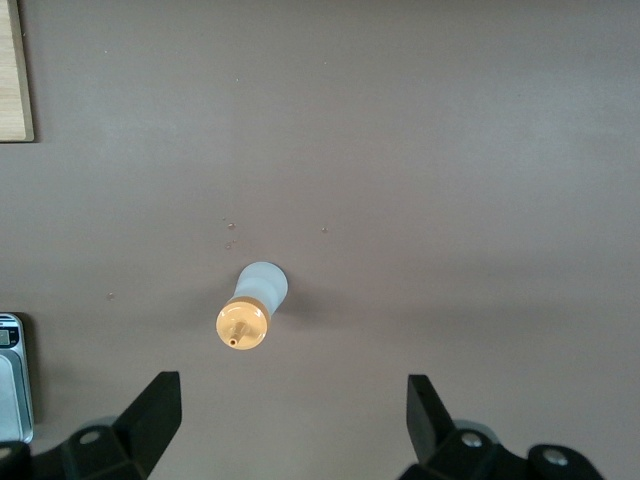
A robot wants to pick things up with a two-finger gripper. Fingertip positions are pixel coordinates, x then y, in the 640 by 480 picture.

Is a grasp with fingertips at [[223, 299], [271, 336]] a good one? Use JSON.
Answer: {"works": true}

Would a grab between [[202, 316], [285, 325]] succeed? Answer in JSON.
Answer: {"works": true}

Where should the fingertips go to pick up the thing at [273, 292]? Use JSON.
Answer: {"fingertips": [[214, 303], [276, 334]]}

